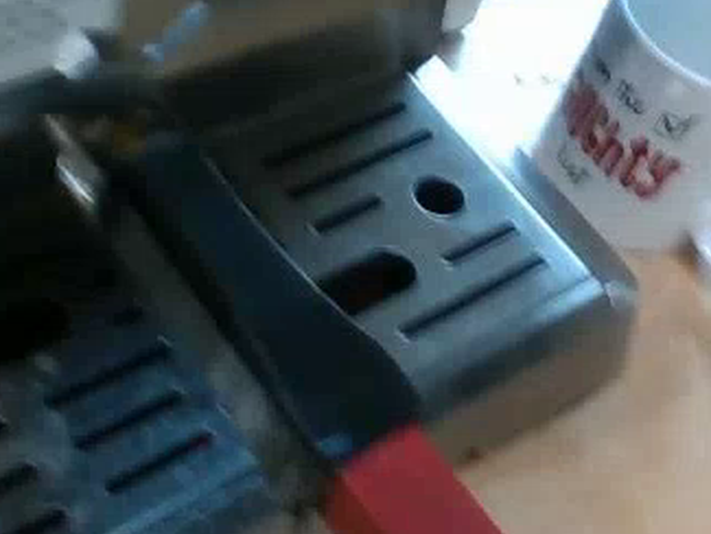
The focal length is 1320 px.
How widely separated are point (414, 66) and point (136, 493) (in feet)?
0.686

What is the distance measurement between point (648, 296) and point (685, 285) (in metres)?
0.020

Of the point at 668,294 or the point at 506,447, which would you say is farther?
the point at 668,294

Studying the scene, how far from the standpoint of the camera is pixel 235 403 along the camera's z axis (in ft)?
0.786

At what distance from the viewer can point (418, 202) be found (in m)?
0.473

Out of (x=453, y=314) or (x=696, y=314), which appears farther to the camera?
(x=696, y=314)

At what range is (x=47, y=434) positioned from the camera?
1.216 ft

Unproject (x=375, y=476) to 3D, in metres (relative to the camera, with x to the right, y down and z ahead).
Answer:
(0.003, 0.036, 0.227)

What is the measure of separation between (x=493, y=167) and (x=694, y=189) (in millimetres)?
93

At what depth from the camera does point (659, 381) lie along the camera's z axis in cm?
51.4

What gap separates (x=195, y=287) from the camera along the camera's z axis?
239mm

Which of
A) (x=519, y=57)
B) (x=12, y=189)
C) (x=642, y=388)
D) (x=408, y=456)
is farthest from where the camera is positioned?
(x=519, y=57)

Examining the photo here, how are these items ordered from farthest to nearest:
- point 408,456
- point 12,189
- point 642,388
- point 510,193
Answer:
1. point 642,388
2. point 510,193
3. point 12,189
4. point 408,456

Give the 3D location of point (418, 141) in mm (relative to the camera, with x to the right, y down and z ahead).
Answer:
(23, -45, 475)

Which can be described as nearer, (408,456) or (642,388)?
(408,456)

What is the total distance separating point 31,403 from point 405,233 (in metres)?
0.140

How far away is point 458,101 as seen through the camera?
49.8cm

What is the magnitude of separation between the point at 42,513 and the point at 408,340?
0.416 feet

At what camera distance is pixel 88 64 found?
20.7 centimetres

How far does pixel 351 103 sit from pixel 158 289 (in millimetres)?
239

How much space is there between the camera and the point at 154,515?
36.5 centimetres

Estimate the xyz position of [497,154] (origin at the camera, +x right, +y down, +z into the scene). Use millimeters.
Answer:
(52, -41, 488)

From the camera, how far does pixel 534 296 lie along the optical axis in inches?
17.52
